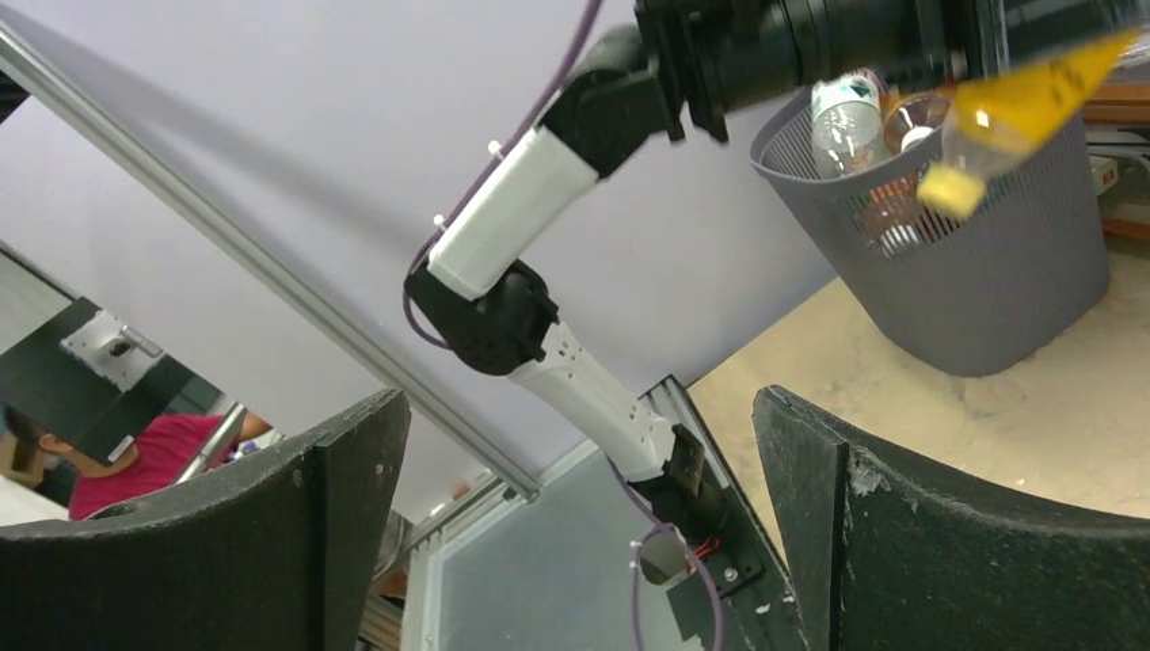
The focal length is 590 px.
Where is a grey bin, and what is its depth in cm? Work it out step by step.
Pixel: (971, 290)
Endpoints: (803, 226), (1105, 253)
Apparent size = √((1105 − 803)² + (253 − 226)²) = 303 px
Real size ≈ 28.7 cm
Distance from the camera = focal length × real size ÷ apparent size = 590 × 28.7 ÷ 303 = 55.9 cm
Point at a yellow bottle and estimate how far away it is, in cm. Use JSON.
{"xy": [1012, 109], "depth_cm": 29.3}
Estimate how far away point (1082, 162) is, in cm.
51.0
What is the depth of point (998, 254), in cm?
52.2
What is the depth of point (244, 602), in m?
0.08
